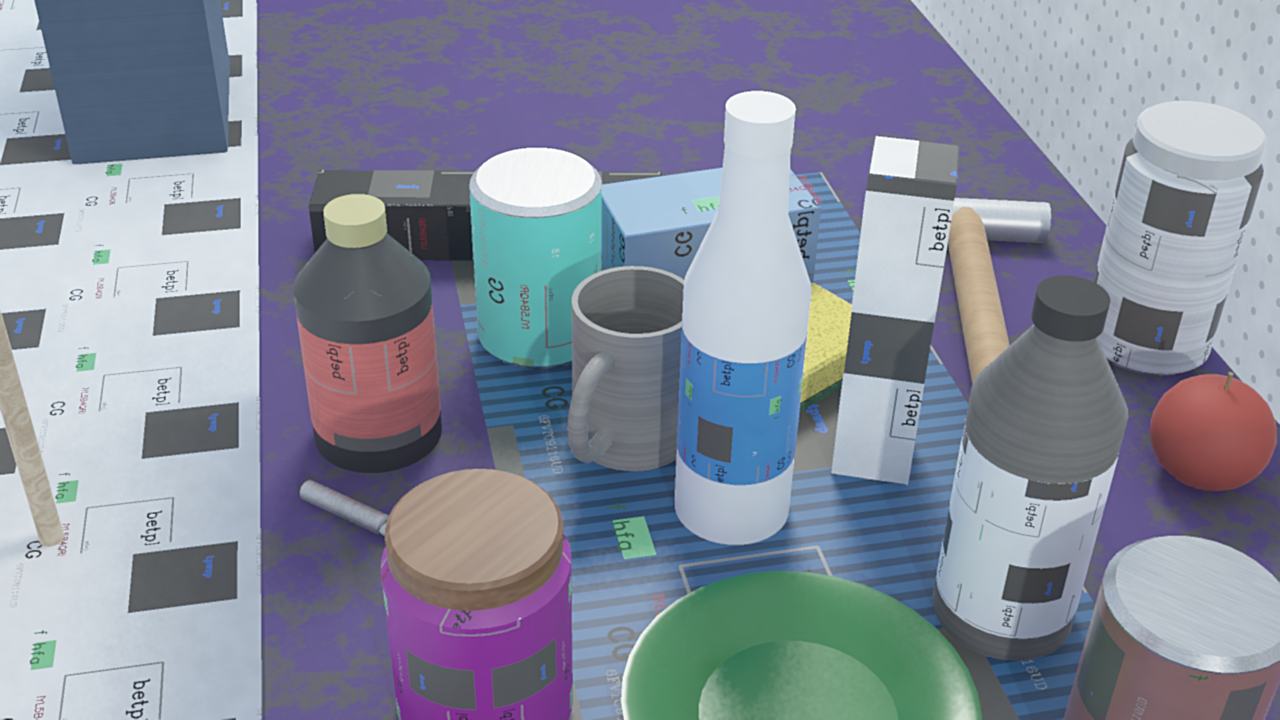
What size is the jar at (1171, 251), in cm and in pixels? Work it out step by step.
Actual span ≈ 15.8 cm
Opposite edges: (1141, 373), (1208, 103)
Span in the image = √((1208 - 1141)² + (373 - 103)²) = 278 px
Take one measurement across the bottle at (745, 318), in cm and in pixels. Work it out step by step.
Actual span ≈ 5.8 cm
Opposite edges: (683, 312), (807, 324)
Span in the image = √((807 - 683)² + (324 - 312)²) = 125 px
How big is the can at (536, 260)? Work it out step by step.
Actual span ≈ 12.7 cm
Opposite edges: (536, 148), (536, 368)
Span in the image = 368 - 148 = 220 px
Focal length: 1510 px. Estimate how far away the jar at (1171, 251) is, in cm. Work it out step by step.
Depth = focal length × actual span / span in the image = 1510 × 15.8 / 278 = 85.8 cm
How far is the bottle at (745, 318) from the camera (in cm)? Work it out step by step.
Depth = focal length × actual span / span in the image = 1510 × 5.8 / 125 = 70.1 cm
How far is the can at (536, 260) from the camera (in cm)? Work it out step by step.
Depth = focal length × actual span / span in the image = 1510 × 12.7 / 220 = 87.2 cm
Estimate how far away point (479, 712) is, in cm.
61.9
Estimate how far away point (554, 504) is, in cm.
62.0
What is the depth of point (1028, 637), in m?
0.697
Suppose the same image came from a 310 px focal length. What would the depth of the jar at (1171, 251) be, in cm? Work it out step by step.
Depth = focal length × actual span / span in the image = 310 × 15.8 / 278 = 17.6 cm
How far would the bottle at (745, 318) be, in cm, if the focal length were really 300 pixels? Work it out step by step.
Depth = focal length × actual span / span in the image = 300 × 5.8 / 125 = 13.9 cm
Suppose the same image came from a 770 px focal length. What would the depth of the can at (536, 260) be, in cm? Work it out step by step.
Depth = focal length × actual span / span in the image = 770 × 12.7 / 220 = 44.5 cm
